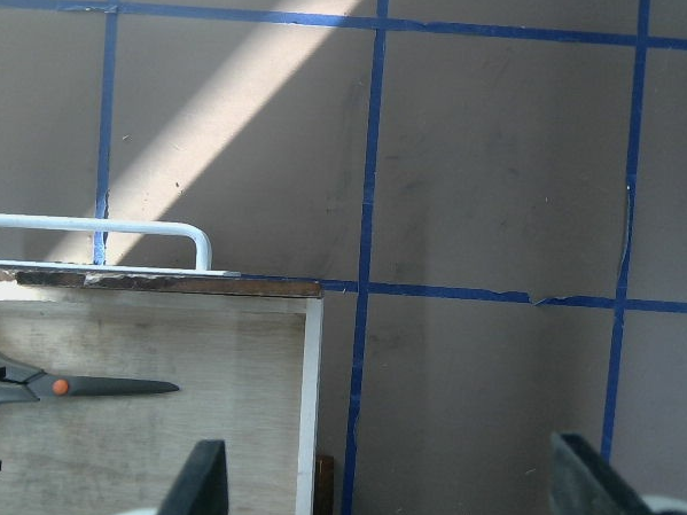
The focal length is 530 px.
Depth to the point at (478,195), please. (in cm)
48.2 centimetres.
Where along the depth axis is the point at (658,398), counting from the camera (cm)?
49.0 centimetres.
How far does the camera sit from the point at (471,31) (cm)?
47.3 centimetres.
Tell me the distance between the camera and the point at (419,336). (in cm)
49.0 centimetres.
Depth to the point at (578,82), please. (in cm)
47.5 centimetres.
